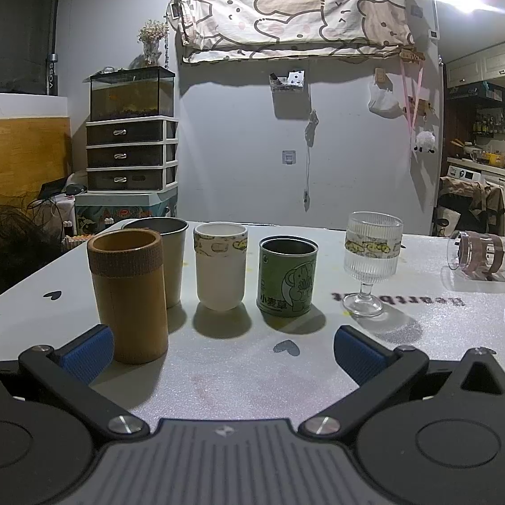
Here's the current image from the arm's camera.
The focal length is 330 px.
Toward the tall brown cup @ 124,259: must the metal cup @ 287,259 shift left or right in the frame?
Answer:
left
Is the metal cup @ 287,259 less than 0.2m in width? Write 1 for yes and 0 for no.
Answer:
1
